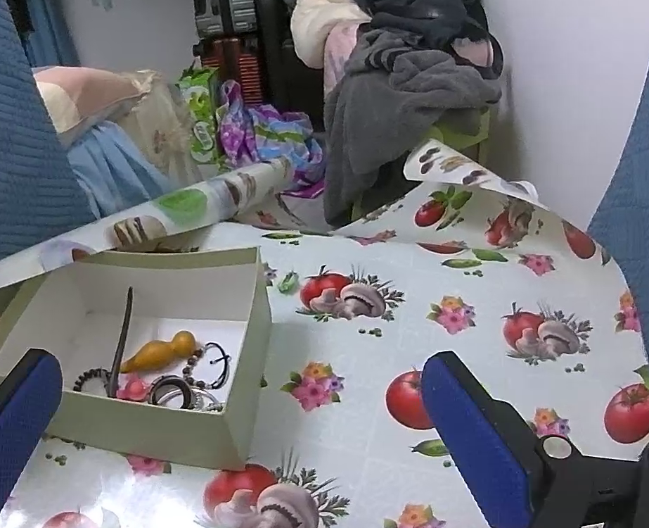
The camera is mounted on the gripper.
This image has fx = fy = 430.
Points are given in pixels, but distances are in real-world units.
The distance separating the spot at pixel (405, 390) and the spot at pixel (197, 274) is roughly 24 cm.
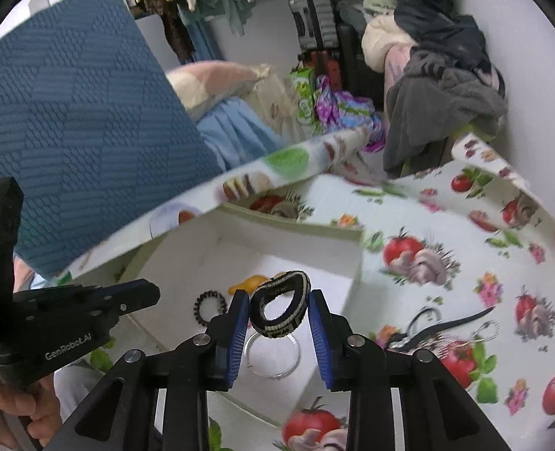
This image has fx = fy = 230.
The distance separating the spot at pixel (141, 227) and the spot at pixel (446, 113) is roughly 68 cm.
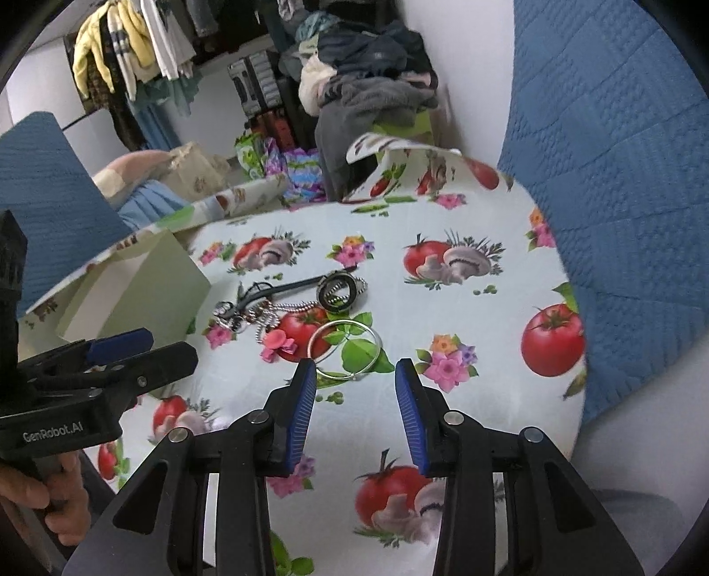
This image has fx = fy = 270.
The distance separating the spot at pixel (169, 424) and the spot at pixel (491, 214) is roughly 46 cm.
